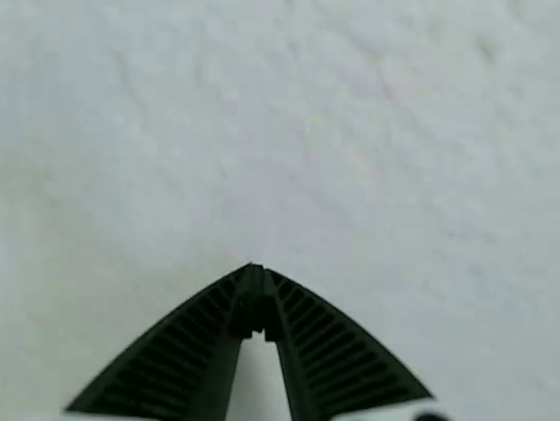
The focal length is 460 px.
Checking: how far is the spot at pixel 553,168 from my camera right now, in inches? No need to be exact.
5 in.
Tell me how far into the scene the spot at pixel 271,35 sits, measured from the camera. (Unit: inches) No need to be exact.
6 in.
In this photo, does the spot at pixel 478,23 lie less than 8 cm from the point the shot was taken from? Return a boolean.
False
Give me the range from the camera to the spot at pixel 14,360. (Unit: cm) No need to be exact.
14 cm.
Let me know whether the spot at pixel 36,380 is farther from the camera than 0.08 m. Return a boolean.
True
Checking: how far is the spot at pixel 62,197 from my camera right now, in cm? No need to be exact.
15 cm.
